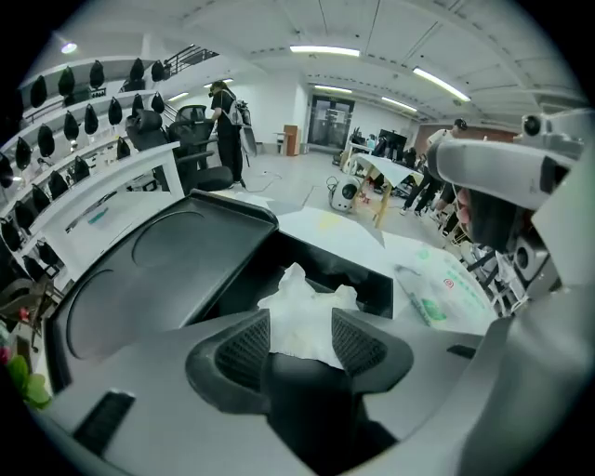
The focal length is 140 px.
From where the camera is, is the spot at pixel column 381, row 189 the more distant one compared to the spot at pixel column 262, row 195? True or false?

True

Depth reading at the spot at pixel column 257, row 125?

3.67 m

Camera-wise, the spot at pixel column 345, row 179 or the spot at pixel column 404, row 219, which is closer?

The spot at pixel column 345, row 179

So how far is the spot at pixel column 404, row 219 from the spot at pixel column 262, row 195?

2.12 m

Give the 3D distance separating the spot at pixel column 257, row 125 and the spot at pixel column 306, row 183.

3.34 m

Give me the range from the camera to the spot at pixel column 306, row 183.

2.30 m

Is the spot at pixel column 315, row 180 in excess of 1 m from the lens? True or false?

True

